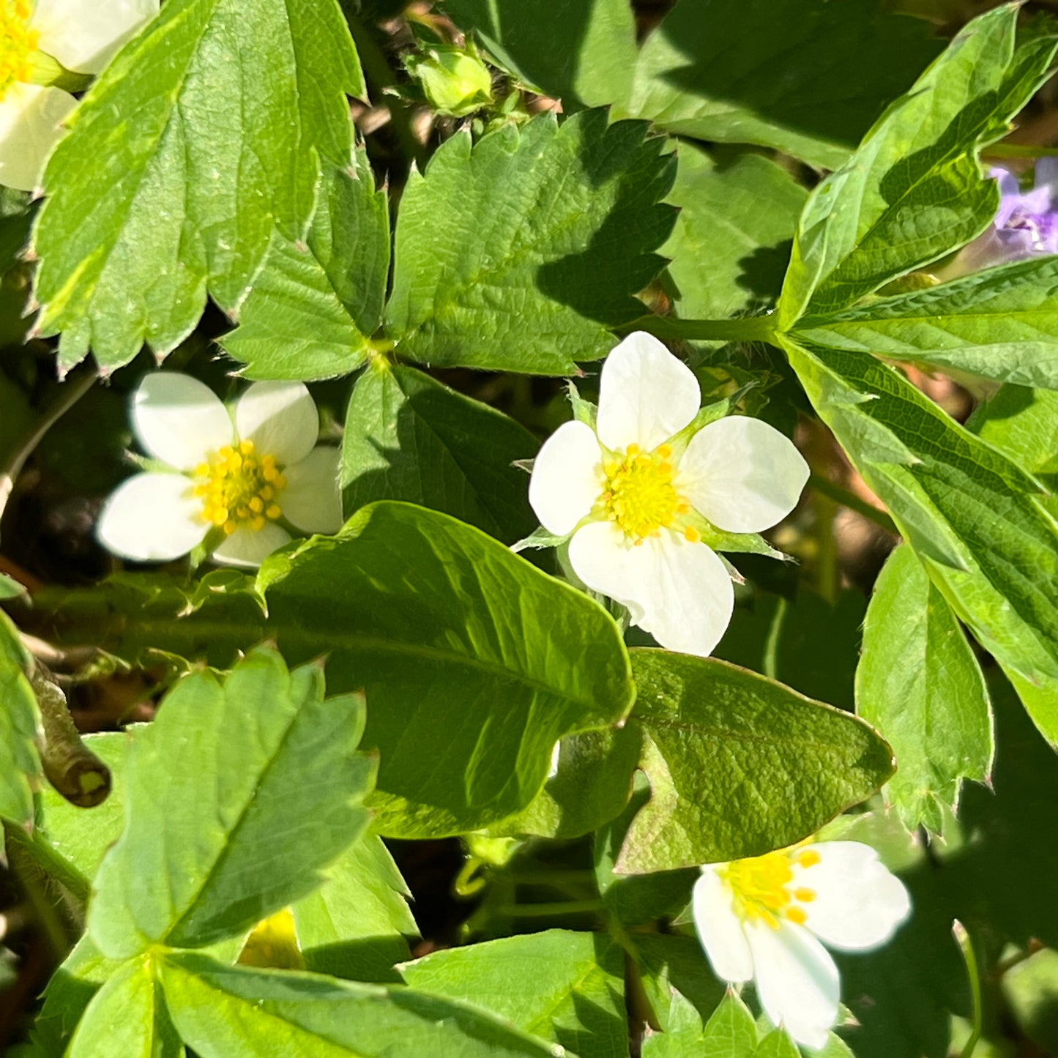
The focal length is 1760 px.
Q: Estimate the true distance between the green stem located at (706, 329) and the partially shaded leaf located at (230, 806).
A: 1.8 inches
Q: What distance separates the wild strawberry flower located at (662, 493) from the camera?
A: 4.6 inches
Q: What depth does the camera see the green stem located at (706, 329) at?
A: 4.7 inches
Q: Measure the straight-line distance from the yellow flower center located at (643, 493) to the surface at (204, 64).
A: 1.5 inches
